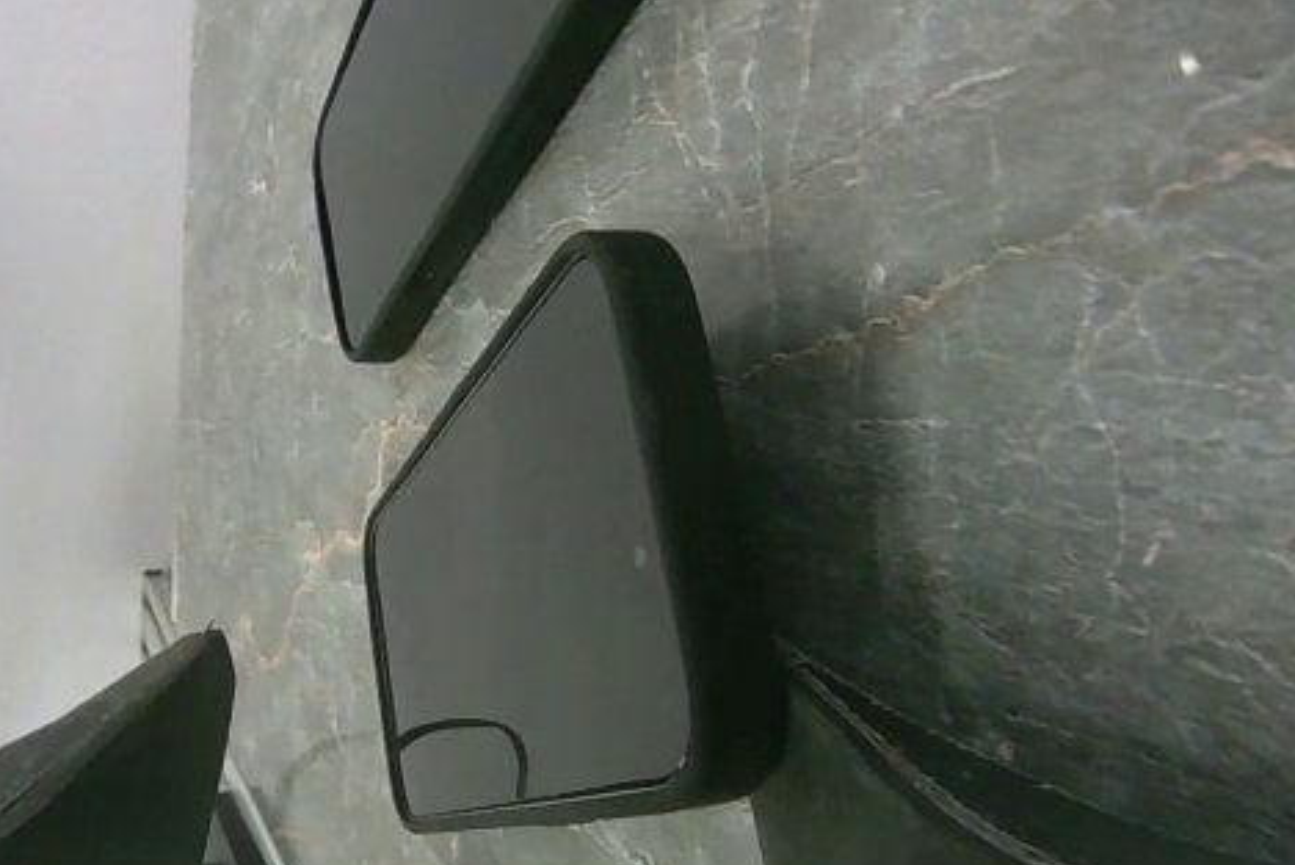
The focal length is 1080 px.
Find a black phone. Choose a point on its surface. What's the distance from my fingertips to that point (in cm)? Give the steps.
Where the fingertips would meet: at (483, 659), depth ≈ 14.9 cm
Black phone: at (572, 645), depth ≈ 15.2 cm
Forward = object depth − fingertip depth = 15.2 − 14.9 = 0.3 cm
Right of the fingertips ≈ 1.3 cm
Down from the fingertips ≈ -0.2 cm
Straight-line distance = √(forward² + right² + down²) = √(0.3² + 1.3² + (-0.2)²) = 1.3 cm
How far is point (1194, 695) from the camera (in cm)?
9.9
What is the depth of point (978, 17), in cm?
11.8
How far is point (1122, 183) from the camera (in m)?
0.104
